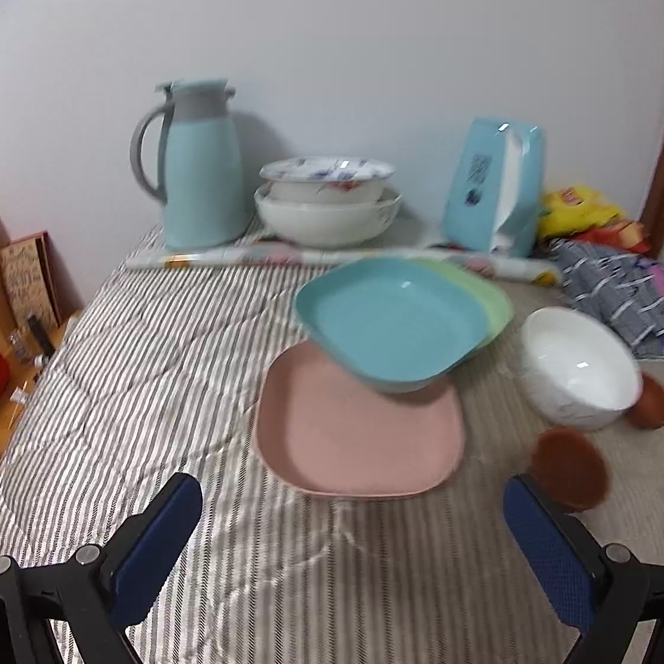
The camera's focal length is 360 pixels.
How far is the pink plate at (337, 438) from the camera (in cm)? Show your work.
Real size ≈ 14.5 cm
Edges: (258, 404), (461, 457)
Apparent size = √((461 - 258)² + (457 - 404)²) = 210 px
Depth = focal length × real size / apparent size = 360 × 14.5 / 210 = 24.9 cm
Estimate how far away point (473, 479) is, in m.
0.246
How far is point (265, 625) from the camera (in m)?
0.169
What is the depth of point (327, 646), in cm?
16.4
